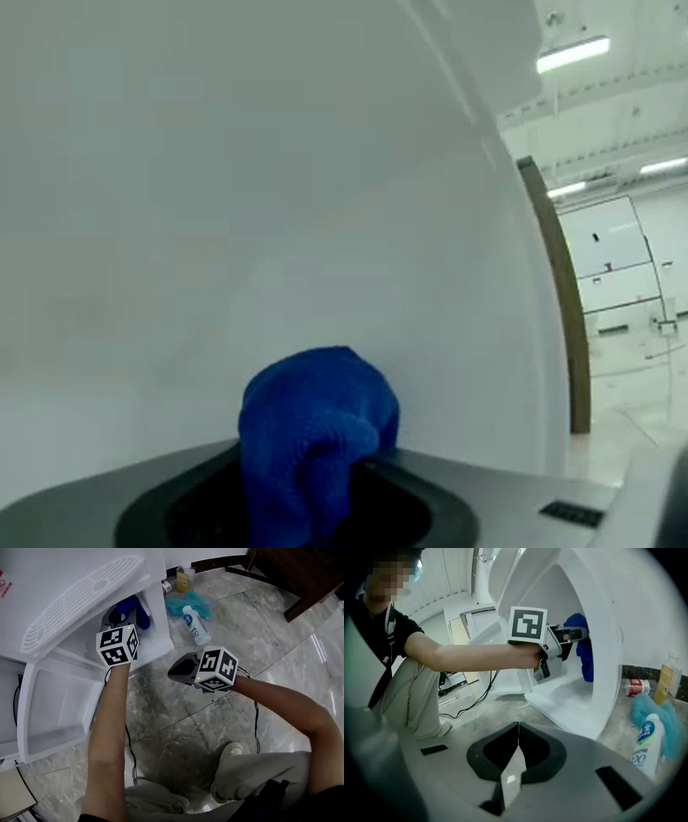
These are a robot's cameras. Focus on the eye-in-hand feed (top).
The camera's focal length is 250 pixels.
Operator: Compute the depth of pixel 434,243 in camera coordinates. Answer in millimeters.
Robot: 118 millimeters
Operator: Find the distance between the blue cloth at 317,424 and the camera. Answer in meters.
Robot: 0.063 meters
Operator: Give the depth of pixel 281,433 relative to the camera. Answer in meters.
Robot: 0.061 meters
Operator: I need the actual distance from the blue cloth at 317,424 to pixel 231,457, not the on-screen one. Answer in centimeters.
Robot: 3.2 centimeters
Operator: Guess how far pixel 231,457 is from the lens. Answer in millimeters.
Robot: 62 millimeters
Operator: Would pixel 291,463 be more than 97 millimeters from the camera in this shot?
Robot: Nope
